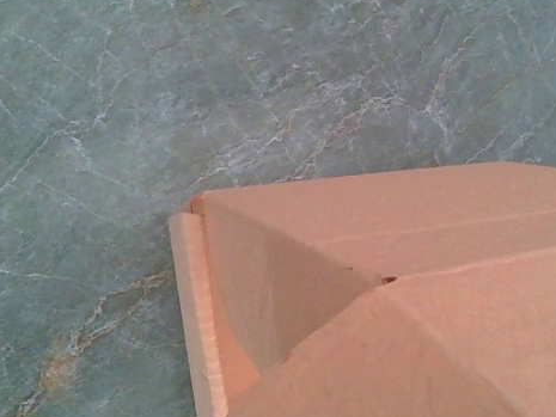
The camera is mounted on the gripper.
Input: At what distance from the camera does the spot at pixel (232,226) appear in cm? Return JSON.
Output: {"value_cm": 13.9}
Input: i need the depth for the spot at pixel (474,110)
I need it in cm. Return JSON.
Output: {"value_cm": 25.8}
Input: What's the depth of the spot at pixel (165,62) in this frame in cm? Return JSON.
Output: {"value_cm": 19.5}
